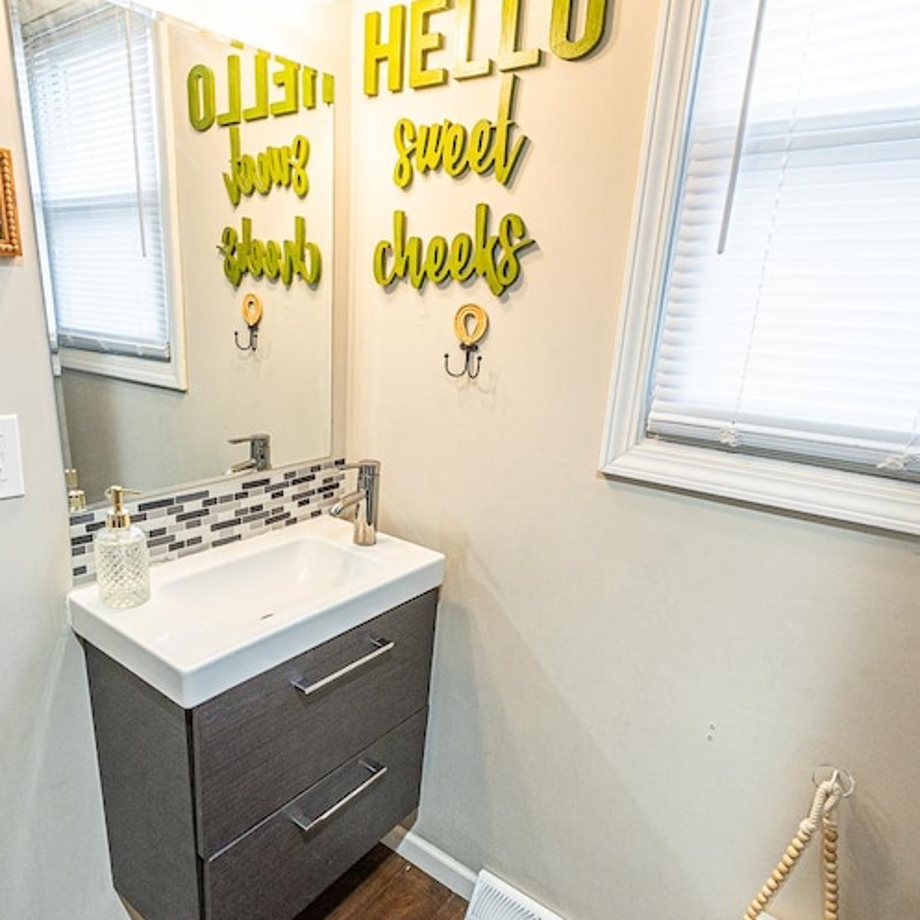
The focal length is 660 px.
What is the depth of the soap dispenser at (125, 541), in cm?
116.5
